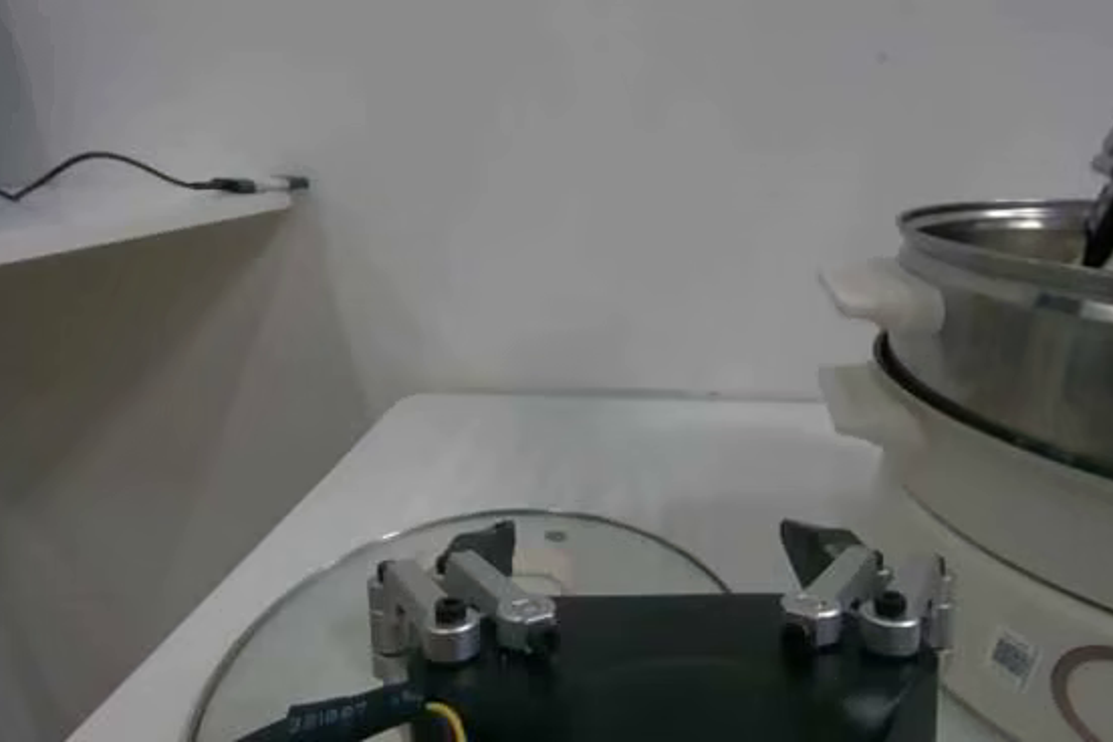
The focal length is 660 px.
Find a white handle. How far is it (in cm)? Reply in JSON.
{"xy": [880, 295], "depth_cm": 30.3}
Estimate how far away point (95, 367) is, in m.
0.759
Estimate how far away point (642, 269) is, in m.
0.659
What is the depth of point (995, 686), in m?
0.295
